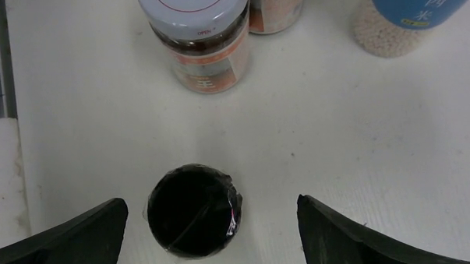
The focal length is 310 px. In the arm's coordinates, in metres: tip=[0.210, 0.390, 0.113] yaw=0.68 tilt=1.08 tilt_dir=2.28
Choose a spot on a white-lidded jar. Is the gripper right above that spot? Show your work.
White-lidded jar: pixel (197, 13)
Where the gripper would land: (211, 204)
Gap right in the image ≈ -0.006 m
Gap up in the image ≈ 0.095 m
Image right, in the arm's axes = (cos(yaw), sin(yaw)) = (cos(0.68), sin(0.68)) = (0.778, 0.629)
Image up, in the arm's axes = (-sin(yaw), cos(yaw)) = (-0.629, 0.778)
Move = gap right × image right + gap up × image up = -0.006 × (0.778, 0.629) + 0.095 × (-0.629, 0.778) = (-0.064, 0.070) m
New position = tip + move = (0.210, 0.390) + (-0.064, 0.070) = (0.146, 0.460) m
Distance to move = √((-0.064)² + 0.070²) = 0.095 m
Lined up (within 0.02 m)? 0.095 ≥ 0.02, so no
